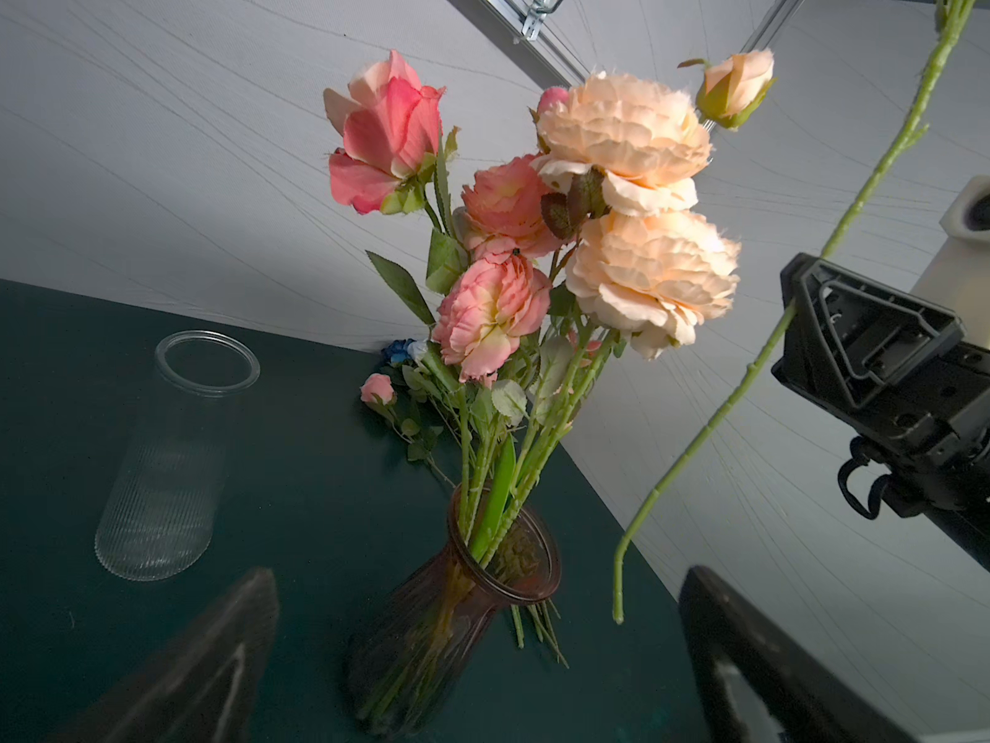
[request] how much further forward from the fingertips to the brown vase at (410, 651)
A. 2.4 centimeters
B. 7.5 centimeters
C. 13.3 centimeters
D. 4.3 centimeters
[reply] C.
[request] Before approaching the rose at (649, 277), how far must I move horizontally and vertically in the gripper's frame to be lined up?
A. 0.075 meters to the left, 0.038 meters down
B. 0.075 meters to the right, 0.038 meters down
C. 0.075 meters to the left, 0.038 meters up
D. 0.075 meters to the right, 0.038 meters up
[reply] D.
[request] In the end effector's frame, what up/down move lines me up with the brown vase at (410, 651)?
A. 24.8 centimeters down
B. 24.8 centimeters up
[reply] A.
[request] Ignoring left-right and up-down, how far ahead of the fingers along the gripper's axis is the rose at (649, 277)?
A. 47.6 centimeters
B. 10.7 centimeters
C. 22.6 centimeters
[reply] B.
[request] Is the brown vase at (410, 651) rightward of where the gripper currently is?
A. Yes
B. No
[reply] B.
